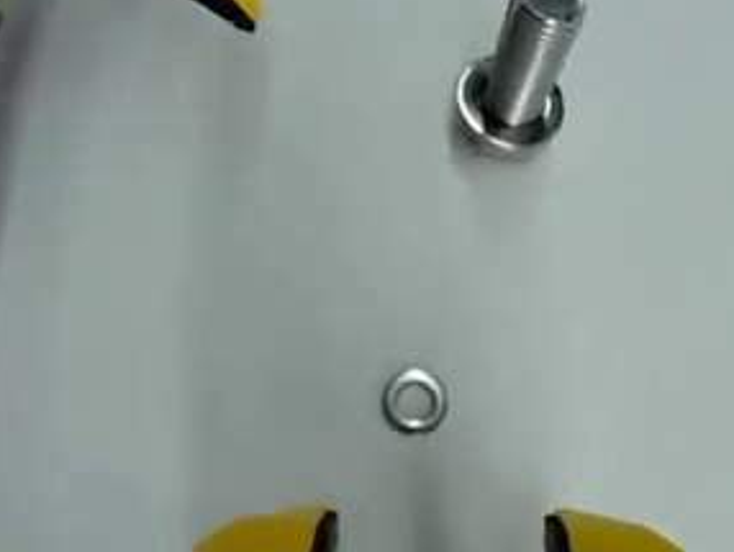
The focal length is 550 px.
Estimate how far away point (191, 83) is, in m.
0.19
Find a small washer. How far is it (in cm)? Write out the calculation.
Pixel: (411, 383)
Edge pixels: (414, 368), (414, 432)
Span in pixels = 432 - 368 = 64 px
Real span ≈ 2.0 cm
Depth = focal length · real span / span in pixels = 550 · 2.0 / 64 = 17.2 cm
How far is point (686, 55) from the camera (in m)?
0.20
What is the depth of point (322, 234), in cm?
17.3
